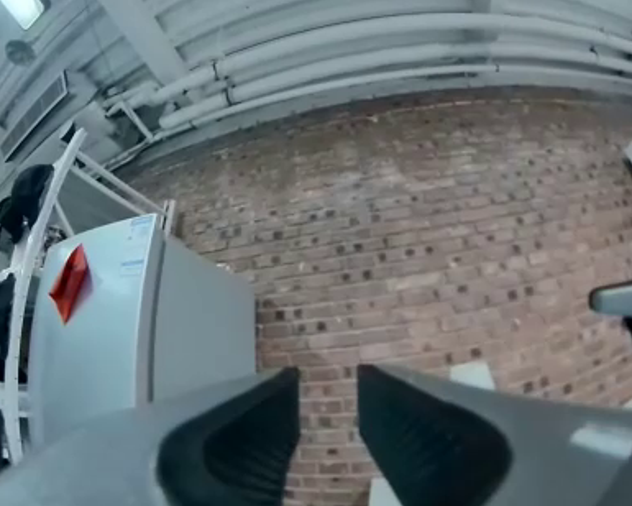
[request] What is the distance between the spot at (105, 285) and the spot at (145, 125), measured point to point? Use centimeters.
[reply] 133.4 cm
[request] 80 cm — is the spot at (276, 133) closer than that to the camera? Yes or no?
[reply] No
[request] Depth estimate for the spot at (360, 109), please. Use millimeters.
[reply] 1250 mm
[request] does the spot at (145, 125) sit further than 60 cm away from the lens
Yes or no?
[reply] Yes
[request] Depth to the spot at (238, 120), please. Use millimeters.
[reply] 1405 mm
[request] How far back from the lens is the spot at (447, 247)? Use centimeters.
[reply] 90.6 cm
